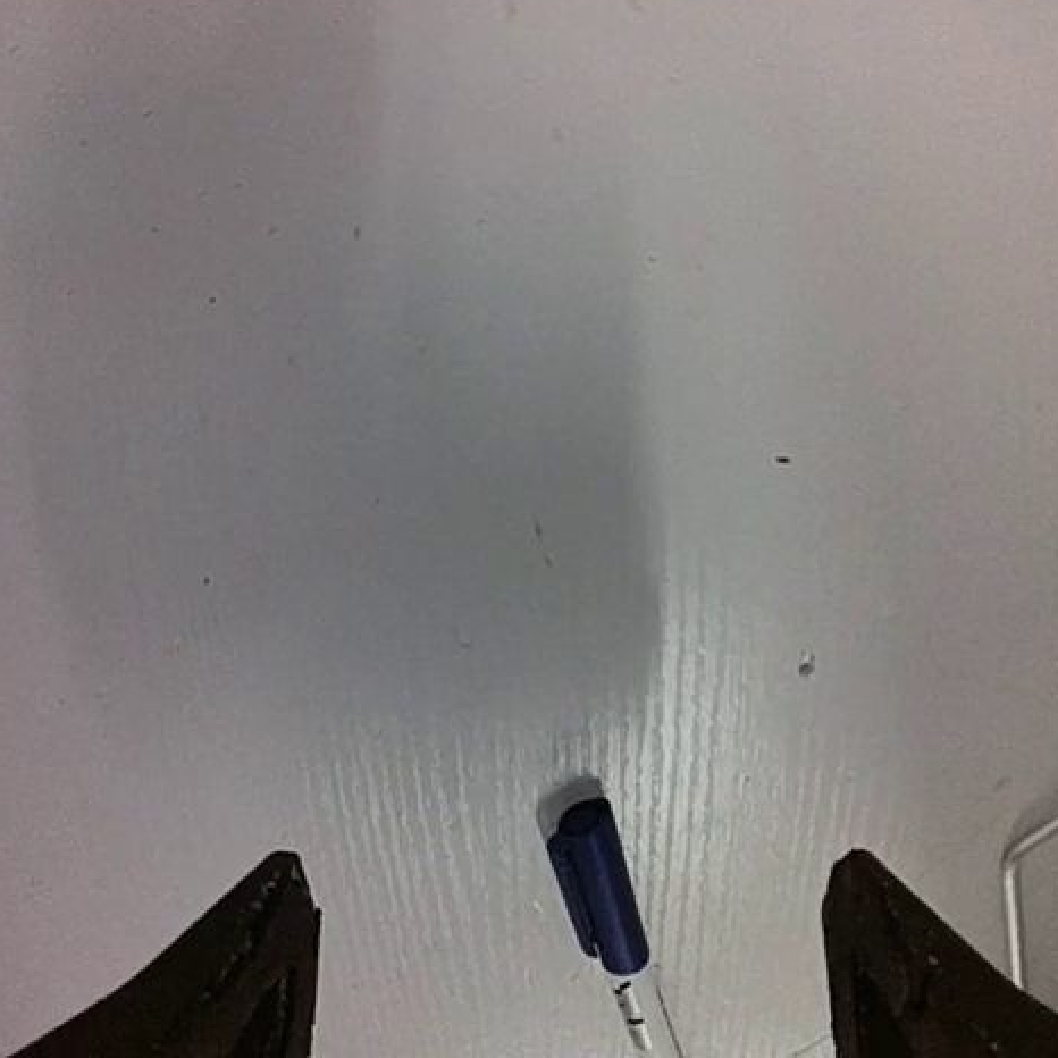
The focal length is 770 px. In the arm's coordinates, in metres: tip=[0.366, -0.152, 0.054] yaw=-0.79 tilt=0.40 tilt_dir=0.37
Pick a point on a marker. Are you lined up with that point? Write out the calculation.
Marker: at (584, 847)
Going straight down, the gripper lands at: (533, 735)
Error right in the image: about 0.009 m
Error up in the image: about -0.025 m
Image right, in the arm's axes = (cos(yaw), sin(yaw)) = (cos(-0.79), sin(-0.79)) = (0.704, -0.710)
Image up, in the arm's axes = (-sin(yaw), cos(yaw)) = (0.710, 0.704)
Move = error right * image right + error up * image up = 0.009 * (0.704, -0.710) + (-0.025) * (0.710, 0.704) = (-0.011, -0.024) m
New position = tip + move = (0.366, -0.152) + (-0.011, -0.024) = (0.355, -0.176) m
Length of the move = sqrt((-0.011)^2 + (-0.024)^2) = 0.026 m
Lined up (within 0.02 m)? 0.026 >= 0.02, so no
